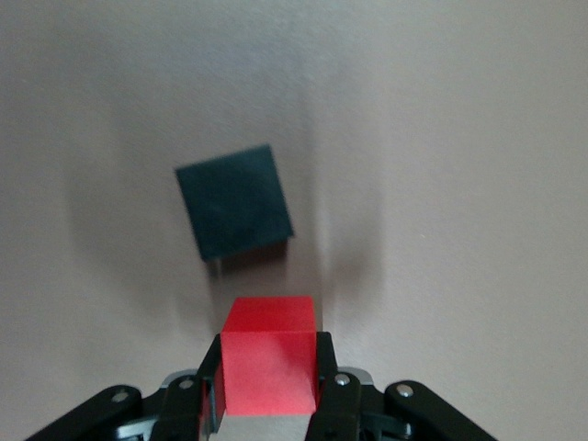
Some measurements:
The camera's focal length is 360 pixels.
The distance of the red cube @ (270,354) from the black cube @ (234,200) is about 58 mm.
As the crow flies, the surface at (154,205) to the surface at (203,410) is 90 mm.
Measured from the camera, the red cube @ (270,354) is 130 mm away.
